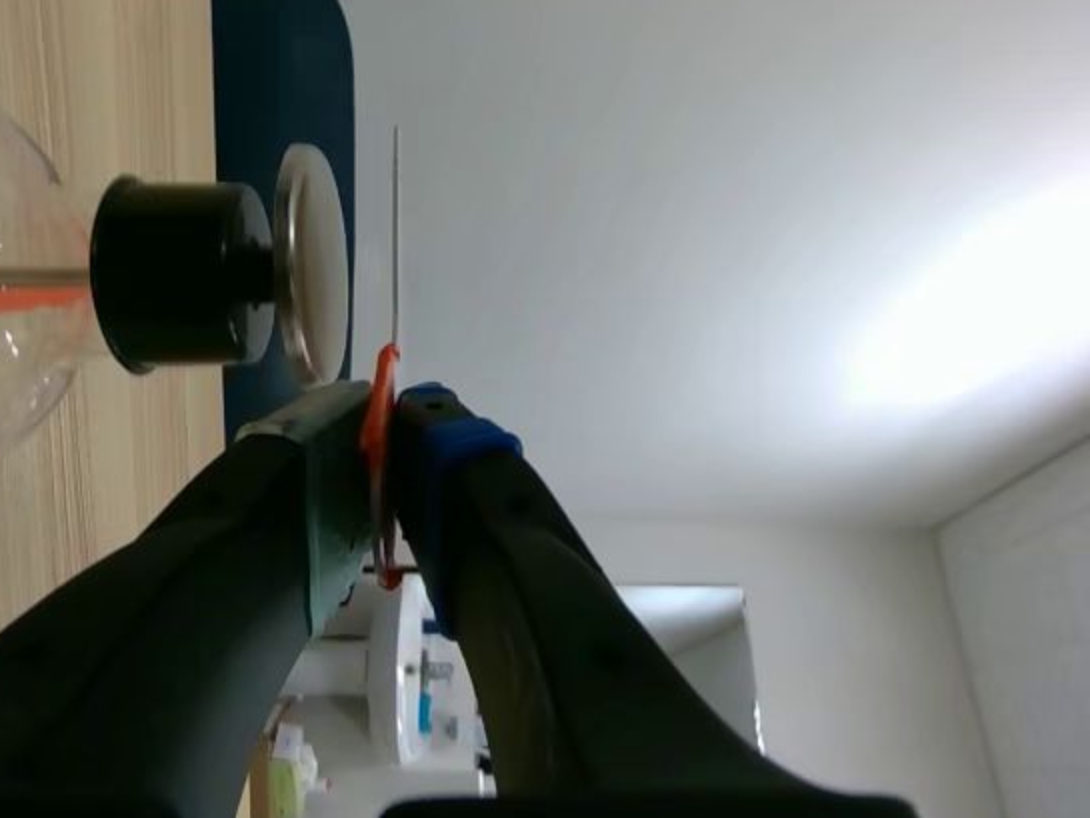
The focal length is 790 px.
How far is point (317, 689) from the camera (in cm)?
227.9
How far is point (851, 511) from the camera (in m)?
2.475
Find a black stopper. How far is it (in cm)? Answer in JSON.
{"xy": [181, 253], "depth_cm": 14.4}
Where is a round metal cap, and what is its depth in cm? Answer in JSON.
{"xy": [311, 243], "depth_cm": 15.4}
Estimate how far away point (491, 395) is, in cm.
192.8
